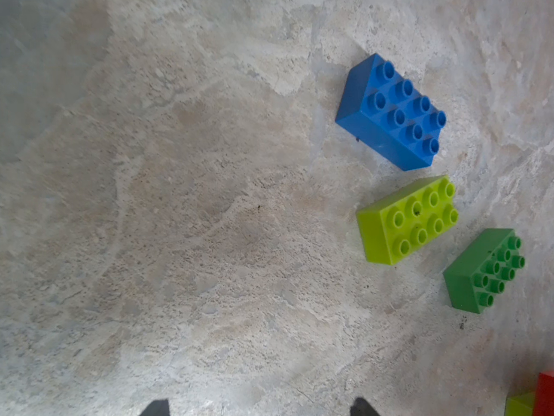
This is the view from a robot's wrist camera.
If the image were displayed upside down on a monitor, which of the lime brick at [406, 218] or the blue brick at [392, 118] would a viewer see further up the screen?
A: the blue brick
B: the lime brick
B: the lime brick
If you stood in front of the camera, facing it, which way, left or right, would you turn your head to look straight at the lime brick at [406, 218]?
A: left
B: right
A: left
Would moving the gripper left in the camera's view bring it closer to the lime brick at [406, 218]?
A: yes
B: no
B: no
Relative to the gripper in the camera image, which side does the blue brick at [392, 118] leave unoccupied, left or right?
A: right
B: left
B: left
